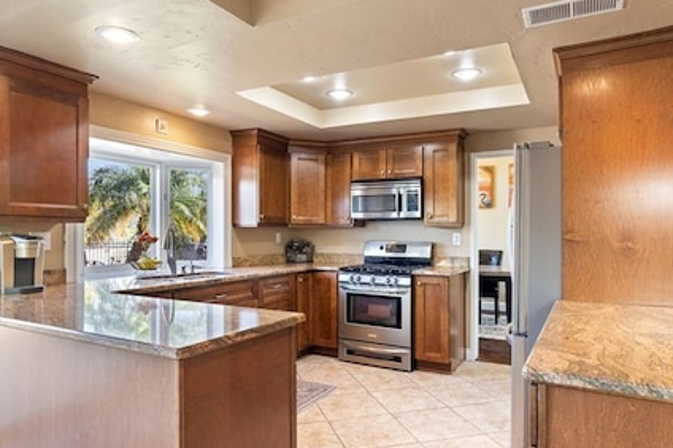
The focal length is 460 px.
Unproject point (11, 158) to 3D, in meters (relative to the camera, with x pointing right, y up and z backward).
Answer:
(-1.74, 0.35, -2.47)

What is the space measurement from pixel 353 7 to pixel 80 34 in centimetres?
137

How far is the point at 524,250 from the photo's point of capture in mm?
2483

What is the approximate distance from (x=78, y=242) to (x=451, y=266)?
10.8 feet

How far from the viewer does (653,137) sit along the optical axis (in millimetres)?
2157

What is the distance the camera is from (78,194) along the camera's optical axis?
9.32 ft

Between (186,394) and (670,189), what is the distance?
7.37ft

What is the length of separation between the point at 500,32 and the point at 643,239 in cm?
119

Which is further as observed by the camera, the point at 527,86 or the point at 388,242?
the point at 388,242

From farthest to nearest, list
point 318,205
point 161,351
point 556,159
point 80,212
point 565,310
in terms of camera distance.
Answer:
point 318,205 → point 80,212 → point 556,159 → point 565,310 → point 161,351

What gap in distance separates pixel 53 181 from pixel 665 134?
10.7 ft

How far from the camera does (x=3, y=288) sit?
2.46 metres

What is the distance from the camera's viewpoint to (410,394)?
11.5 ft

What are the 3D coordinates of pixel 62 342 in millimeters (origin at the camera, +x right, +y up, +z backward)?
(-989, -429, -1641)

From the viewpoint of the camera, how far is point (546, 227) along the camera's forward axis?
2373 millimetres

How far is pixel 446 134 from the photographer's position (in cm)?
437

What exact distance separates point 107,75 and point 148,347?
7.21ft

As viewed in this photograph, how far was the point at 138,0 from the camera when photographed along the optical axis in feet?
6.35

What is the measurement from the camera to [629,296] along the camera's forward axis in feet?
7.12

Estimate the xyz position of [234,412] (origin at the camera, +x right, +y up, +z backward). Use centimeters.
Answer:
(-35, -65, -155)

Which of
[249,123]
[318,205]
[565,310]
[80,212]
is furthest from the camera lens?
[318,205]

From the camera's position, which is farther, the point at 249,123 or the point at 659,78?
the point at 249,123

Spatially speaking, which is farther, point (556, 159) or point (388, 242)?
point (388, 242)
